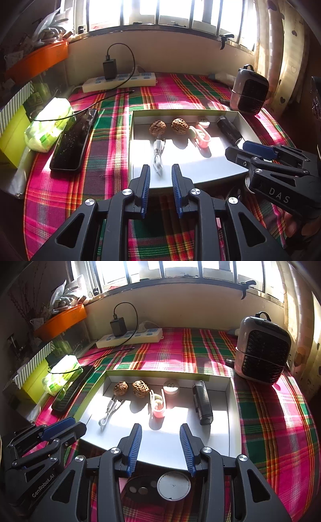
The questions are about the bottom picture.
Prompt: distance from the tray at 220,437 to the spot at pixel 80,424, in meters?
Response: 0.186m

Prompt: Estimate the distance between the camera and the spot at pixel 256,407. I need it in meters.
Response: 0.173m

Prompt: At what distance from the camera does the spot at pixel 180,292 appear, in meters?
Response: 0.333m

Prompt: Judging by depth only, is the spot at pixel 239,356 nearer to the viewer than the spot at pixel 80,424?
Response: No

